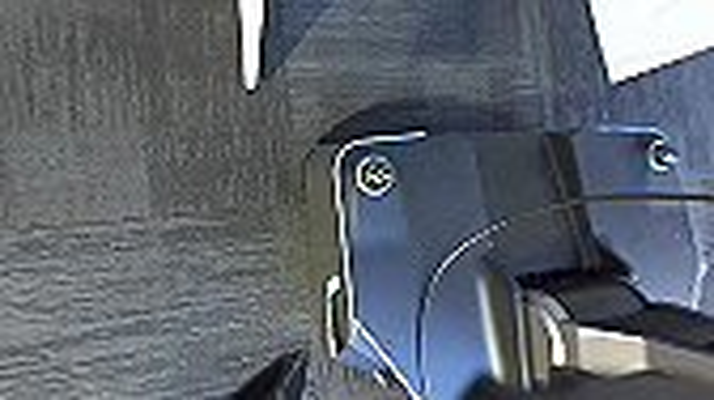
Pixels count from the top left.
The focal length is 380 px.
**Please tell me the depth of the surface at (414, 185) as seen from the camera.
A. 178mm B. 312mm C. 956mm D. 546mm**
D. 546mm

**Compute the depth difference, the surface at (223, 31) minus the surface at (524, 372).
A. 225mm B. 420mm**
A. 225mm

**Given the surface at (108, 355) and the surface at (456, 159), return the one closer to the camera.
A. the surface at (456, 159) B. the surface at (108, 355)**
A. the surface at (456, 159)

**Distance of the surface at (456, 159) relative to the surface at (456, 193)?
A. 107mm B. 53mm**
B. 53mm

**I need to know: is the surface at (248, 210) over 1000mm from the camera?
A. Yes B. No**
B. No

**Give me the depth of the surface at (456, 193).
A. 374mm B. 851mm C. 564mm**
C. 564mm

